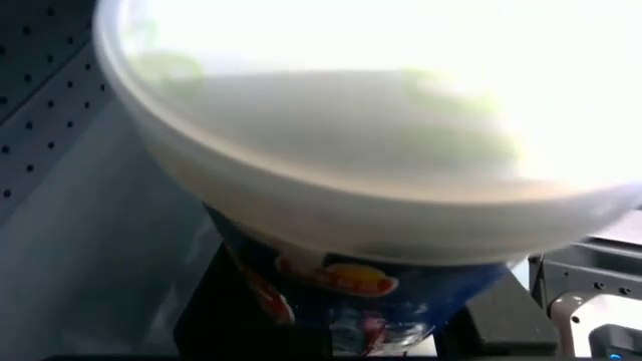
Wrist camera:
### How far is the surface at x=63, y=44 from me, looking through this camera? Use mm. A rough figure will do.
285mm

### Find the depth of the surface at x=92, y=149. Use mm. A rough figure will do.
305mm

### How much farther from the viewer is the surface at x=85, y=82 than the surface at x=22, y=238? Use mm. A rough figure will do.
59mm

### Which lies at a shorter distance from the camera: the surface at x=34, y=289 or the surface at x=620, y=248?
The surface at x=34, y=289

